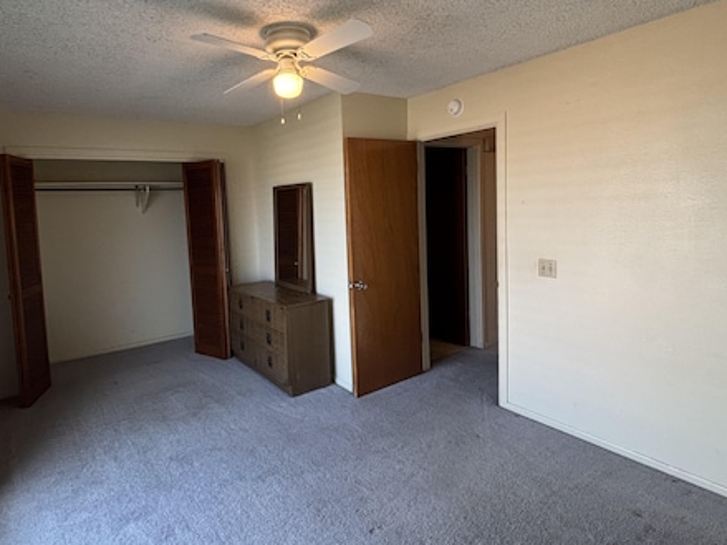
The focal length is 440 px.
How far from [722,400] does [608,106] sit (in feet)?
5.26

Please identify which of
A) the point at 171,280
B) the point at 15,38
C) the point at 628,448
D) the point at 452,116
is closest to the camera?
the point at 15,38

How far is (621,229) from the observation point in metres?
2.67

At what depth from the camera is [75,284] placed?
414 cm

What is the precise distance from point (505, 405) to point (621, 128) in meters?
1.99

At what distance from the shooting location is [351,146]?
3.27m

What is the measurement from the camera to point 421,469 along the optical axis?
2.65 m

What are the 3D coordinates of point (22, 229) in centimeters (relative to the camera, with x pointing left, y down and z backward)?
(270, -34, -311)

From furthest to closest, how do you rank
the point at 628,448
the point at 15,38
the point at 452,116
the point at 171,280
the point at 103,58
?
the point at 171,280, the point at 452,116, the point at 628,448, the point at 103,58, the point at 15,38

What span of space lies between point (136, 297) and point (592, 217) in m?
4.26

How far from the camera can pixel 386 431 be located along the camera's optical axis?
3050mm

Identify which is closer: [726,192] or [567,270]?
[726,192]

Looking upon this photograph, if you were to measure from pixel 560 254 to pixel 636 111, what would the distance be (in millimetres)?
900

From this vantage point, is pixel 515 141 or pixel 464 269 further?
pixel 464 269

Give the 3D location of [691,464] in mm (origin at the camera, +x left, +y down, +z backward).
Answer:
(-1668, 976, -2629)

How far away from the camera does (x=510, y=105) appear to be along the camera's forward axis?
3013 millimetres

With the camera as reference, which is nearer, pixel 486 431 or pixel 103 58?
pixel 103 58

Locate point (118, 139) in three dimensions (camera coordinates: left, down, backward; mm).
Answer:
(2312, -1248, -3744)

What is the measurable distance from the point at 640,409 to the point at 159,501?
2.68m

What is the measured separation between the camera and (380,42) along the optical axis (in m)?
2.31

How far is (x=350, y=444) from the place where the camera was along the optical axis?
2.87m

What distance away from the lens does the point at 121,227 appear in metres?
4.35

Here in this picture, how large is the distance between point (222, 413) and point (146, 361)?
148 cm
